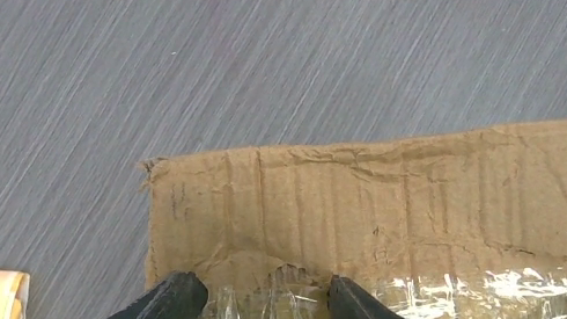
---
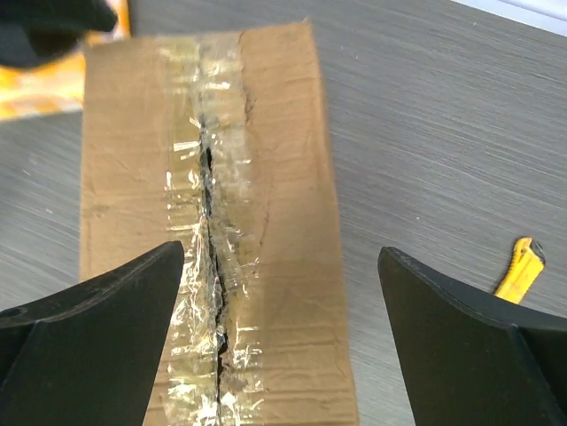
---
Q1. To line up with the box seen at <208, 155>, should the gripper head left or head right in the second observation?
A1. left

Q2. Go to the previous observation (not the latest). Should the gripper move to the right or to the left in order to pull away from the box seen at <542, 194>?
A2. left

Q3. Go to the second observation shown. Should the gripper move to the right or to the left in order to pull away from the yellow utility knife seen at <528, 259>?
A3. left

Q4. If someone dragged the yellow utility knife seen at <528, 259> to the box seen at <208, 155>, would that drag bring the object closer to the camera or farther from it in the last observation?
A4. closer

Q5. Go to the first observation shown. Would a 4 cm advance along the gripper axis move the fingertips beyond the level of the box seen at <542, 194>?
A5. Yes

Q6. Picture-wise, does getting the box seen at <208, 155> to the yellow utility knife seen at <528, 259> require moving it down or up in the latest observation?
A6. down

